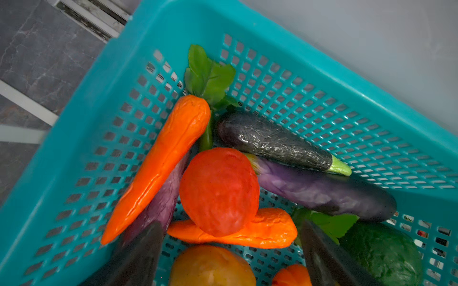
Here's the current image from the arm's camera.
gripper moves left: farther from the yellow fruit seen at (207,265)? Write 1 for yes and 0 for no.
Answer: 0
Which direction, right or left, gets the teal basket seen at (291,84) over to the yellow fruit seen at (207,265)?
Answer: Left
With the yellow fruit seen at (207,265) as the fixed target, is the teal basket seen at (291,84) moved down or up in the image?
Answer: Down
